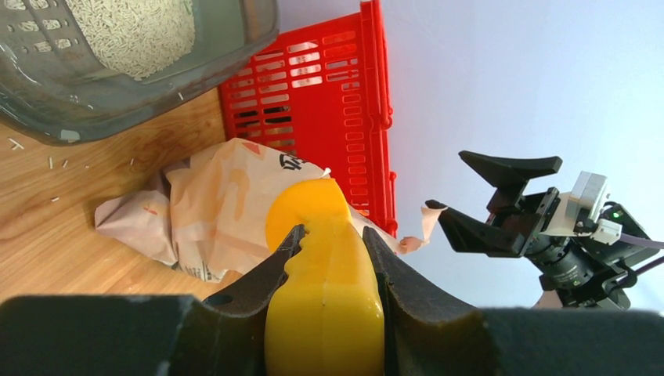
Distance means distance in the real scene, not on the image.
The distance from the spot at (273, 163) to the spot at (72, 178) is 160 mm.
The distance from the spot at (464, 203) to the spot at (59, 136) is 770 mm.
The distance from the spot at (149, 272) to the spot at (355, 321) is 343 mm.
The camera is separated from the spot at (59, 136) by 196 mm.
